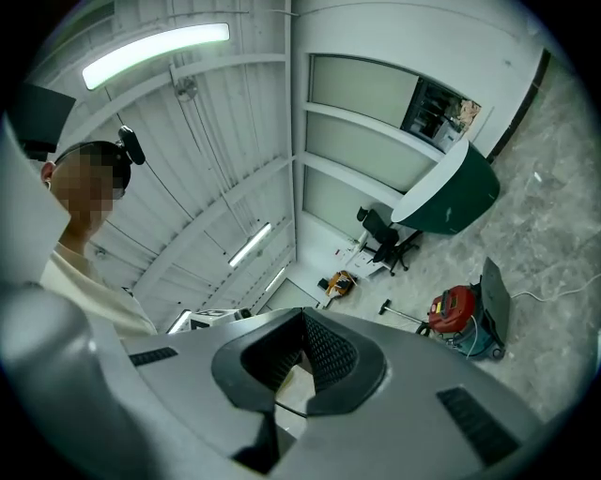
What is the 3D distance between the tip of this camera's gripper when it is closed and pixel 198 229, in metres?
2.17

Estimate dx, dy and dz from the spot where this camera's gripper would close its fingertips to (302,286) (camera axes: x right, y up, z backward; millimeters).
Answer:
(84, -1824, -5566)

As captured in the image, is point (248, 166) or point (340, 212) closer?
point (248, 166)

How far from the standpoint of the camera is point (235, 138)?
1.57 m

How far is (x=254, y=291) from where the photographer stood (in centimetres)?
494.4

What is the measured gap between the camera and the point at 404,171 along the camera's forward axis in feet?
5.55

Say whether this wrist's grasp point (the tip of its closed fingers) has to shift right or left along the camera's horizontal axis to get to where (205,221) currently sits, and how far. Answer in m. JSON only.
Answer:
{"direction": "left", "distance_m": 1.347}

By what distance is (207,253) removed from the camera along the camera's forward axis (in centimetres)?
228.5

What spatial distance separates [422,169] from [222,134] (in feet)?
8.76

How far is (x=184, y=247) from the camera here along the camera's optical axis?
164.4 cm

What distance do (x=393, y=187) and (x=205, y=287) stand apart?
411.4 centimetres

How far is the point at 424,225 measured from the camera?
126.2 centimetres

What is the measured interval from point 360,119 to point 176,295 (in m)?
4.08

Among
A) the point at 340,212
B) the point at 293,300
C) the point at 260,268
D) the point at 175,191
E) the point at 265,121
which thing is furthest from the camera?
the point at 293,300

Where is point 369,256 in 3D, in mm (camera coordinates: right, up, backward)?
(1335, -306, -2608)

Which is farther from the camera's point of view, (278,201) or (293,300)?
(293,300)

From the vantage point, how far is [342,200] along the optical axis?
9.492ft

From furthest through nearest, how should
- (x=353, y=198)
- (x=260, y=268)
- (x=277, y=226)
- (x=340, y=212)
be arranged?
(x=260, y=268), (x=277, y=226), (x=340, y=212), (x=353, y=198)

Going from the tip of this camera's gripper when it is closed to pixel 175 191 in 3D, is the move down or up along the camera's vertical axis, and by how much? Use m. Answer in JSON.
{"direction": "up", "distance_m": 0.639}

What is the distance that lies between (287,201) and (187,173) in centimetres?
254.9

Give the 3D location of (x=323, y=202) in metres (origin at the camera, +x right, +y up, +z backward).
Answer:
(0.540, 0.907, -3.323)

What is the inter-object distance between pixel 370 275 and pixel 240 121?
13.511 feet

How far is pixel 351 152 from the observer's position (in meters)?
2.00

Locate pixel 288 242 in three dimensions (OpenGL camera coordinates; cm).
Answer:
(-46.5, -6.2, -539.4)

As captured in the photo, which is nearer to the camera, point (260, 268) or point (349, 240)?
point (349, 240)

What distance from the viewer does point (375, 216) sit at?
2.29 meters

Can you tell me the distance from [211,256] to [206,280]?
64.8 cm
